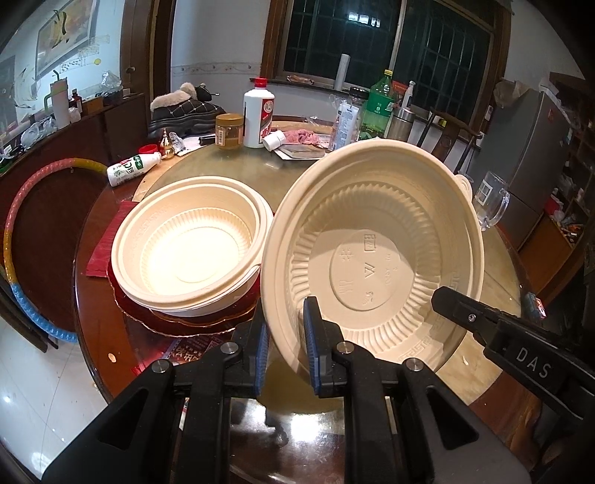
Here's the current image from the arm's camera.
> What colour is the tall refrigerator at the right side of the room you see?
The refrigerator is grey.
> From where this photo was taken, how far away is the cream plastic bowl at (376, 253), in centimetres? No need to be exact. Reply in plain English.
15 cm or so.
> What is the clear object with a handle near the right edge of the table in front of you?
A glass mug
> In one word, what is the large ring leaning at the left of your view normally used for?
Exercise
